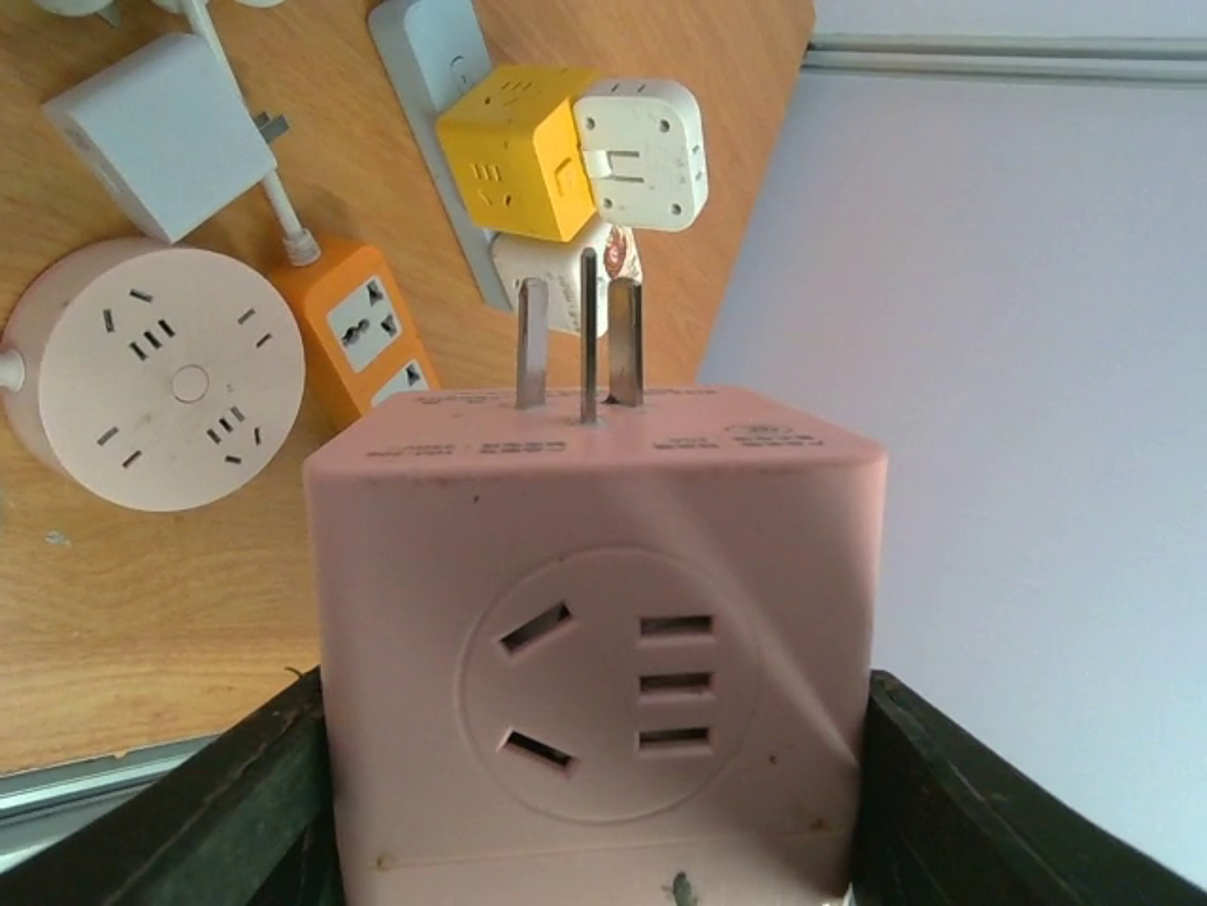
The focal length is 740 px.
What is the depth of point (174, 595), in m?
0.325
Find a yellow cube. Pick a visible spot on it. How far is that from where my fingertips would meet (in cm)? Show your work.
Where the fingertips would meet: pixel (602, 709), depth ~ 9.5 cm
Yellow cube: pixel (510, 136), depth ~ 31.9 cm
Ahead = object depth - fingertip depth = 31.9 - 9.5 = 22.4 cm
Right of the fingertips ~ -3.9 cm
Down from the fingertips ~ -16.9 cm
Distance = sqrt(ahead**2 + right**2 + down**2) = sqrt(22.4**2 + (-3.9)**2 + (-16.9)**2) = 28.3 cm
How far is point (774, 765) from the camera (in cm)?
7.9
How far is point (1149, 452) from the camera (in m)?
0.622
